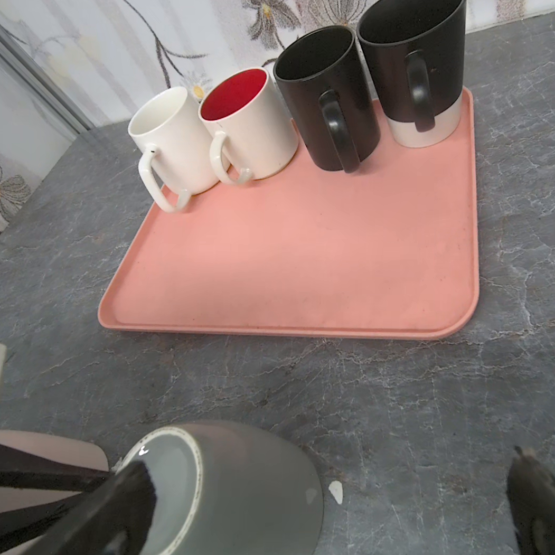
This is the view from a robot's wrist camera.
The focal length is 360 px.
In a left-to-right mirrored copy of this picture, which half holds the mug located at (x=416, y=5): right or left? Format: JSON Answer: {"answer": "left"}
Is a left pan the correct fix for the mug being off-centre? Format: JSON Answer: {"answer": "no"}
